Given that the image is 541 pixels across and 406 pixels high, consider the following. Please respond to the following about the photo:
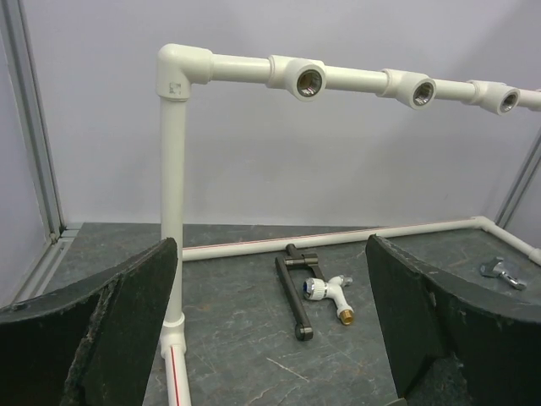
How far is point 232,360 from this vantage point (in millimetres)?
470

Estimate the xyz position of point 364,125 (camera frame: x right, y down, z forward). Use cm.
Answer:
(20.9, -18.5, 77.2)

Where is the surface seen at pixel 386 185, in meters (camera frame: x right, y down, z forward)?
(0.291, -0.050, 0.863)

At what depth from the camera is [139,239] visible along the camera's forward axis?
0.694 m

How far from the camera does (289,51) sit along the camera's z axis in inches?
26.18

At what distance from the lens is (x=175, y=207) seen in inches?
14.86

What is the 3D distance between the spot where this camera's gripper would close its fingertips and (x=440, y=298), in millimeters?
79

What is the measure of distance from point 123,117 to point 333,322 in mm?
559

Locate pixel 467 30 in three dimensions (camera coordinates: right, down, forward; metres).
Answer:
(0.418, -0.381, 0.713)

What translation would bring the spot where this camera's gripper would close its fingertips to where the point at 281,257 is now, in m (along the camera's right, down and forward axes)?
(0.015, 0.086, 0.514)

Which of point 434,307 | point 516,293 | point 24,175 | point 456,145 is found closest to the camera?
point 434,307

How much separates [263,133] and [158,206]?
11.59 inches

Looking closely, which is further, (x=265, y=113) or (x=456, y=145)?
(x=456, y=145)

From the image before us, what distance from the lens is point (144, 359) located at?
0.114 meters

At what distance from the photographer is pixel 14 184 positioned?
57.8 centimetres

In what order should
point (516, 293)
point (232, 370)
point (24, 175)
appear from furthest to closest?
1. point (516, 293)
2. point (24, 175)
3. point (232, 370)

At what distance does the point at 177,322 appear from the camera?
1.493 ft

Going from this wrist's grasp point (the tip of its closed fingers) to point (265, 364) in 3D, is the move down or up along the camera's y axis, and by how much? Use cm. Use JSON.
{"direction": "down", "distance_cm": 21.0}

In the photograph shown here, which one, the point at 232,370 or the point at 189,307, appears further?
the point at 189,307

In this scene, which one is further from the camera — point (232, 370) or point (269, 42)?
point (269, 42)

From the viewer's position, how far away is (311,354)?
1.627 ft

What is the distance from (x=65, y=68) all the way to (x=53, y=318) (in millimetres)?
689

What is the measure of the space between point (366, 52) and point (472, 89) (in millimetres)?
313

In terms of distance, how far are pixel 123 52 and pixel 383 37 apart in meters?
0.517

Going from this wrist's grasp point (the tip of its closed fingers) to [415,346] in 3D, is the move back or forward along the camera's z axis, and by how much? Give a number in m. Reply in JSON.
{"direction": "back", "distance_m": 0.050}

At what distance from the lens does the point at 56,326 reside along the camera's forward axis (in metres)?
0.068

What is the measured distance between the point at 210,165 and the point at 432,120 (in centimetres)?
54.2
